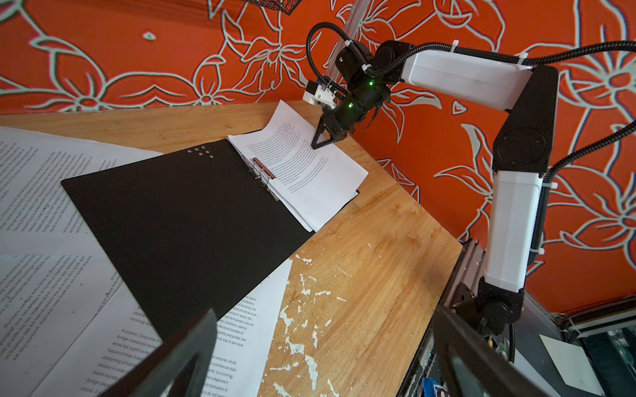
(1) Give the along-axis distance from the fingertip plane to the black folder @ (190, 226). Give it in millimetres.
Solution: 250 millimetres
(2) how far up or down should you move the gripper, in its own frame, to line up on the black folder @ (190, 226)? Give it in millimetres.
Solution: 130 millimetres down
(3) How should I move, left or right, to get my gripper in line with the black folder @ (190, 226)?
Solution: left
